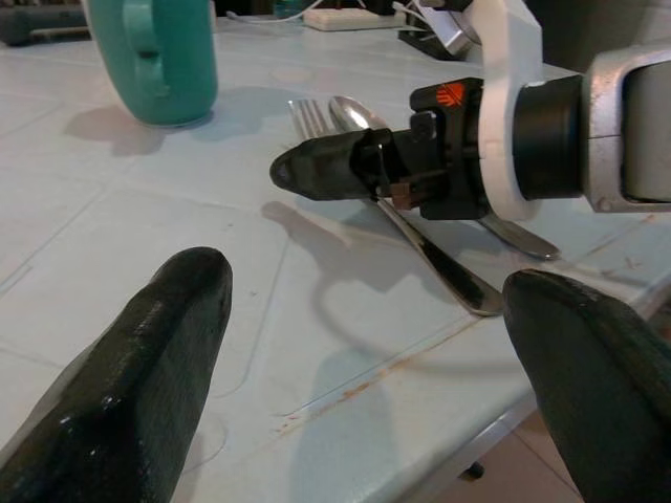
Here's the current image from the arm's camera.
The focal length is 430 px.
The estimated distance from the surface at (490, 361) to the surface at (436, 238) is 0.074m.
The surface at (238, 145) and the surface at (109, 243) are 0.125m apart.
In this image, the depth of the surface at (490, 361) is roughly 0.158m.
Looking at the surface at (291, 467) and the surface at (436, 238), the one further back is the surface at (436, 238).
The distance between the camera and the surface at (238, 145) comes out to 0.296m.
